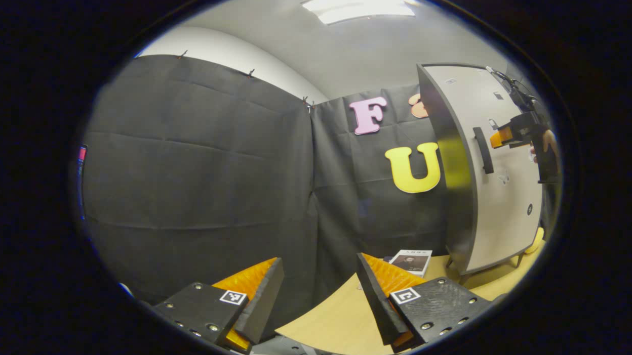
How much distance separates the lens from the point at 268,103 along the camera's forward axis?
0.99 m

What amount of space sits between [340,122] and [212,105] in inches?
36.99

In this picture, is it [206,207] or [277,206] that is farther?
[277,206]

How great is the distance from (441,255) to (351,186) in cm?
81.6

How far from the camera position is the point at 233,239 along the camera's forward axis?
59.3cm

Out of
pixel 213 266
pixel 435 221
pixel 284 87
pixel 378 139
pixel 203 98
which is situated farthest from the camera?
pixel 284 87

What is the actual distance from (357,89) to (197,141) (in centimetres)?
298.6

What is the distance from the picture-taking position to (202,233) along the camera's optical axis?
0.49 metres

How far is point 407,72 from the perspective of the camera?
1.83 metres

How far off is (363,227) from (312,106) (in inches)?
49.58

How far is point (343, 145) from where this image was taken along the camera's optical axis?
1149mm

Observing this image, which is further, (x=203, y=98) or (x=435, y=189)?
(x=435, y=189)

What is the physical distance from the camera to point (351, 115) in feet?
3.90

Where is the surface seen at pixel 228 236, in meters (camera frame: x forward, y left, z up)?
(0.579, 0.379, -0.290)

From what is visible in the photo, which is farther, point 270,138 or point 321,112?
point 321,112

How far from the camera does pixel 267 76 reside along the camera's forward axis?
145.4 cm

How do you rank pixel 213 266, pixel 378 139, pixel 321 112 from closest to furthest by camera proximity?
1. pixel 213 266
2. pixel 378 139
3. pixel 321 112

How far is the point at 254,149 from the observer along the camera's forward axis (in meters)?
0.82

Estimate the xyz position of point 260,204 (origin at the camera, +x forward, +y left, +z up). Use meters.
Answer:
(0.764, 0.277, -0.150)

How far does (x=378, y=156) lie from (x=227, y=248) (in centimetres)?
104.5

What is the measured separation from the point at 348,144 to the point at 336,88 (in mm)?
2226

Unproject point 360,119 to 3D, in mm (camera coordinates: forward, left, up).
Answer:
(1140, -344, 512)

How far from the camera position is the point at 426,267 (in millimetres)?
420
